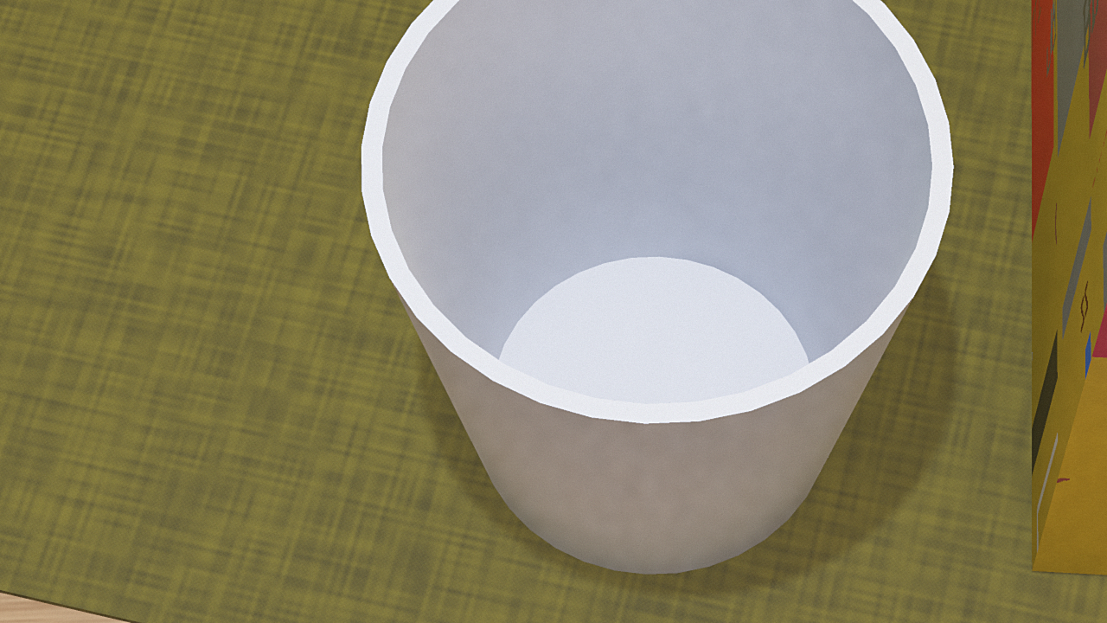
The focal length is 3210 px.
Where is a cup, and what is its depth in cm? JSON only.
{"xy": [655, 248], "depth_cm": 54.5}
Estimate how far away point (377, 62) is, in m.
0.571
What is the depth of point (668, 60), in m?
0.506
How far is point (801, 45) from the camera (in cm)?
49.1
